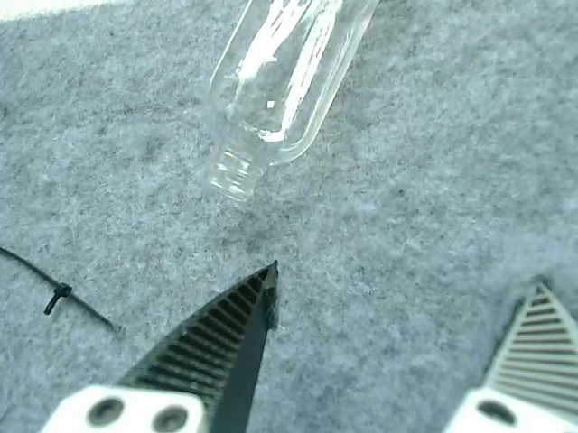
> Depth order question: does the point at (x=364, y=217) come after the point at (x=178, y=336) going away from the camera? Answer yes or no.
Yes.
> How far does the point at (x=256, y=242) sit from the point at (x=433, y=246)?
Approximately 0.064 m.
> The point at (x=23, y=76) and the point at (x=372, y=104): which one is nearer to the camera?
The point at (x=372, y=104).
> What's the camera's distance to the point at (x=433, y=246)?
Approximately 0.136 m.
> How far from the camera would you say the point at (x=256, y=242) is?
Approximately 0.156 m.
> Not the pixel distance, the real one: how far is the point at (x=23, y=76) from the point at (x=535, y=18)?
Approximately 0.246 m.
